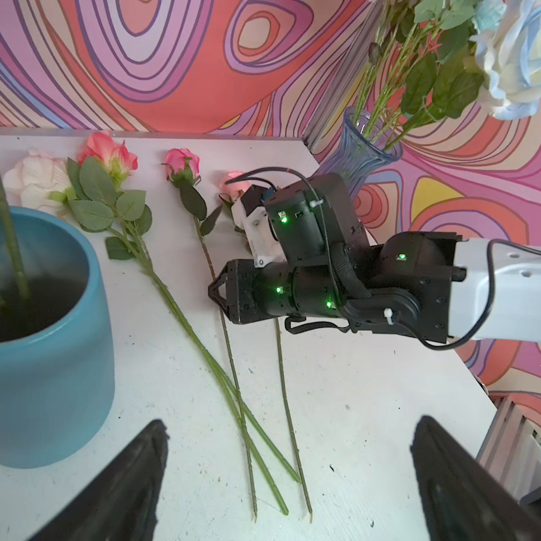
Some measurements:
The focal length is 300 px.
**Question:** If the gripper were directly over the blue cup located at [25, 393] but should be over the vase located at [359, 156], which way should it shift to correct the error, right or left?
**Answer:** right

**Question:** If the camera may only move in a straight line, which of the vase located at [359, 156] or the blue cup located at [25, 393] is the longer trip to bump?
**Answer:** the vase

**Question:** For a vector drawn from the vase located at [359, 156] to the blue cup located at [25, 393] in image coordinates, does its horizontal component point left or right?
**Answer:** left

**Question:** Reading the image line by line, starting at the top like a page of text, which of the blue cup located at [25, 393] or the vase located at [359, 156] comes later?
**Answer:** the blue cup

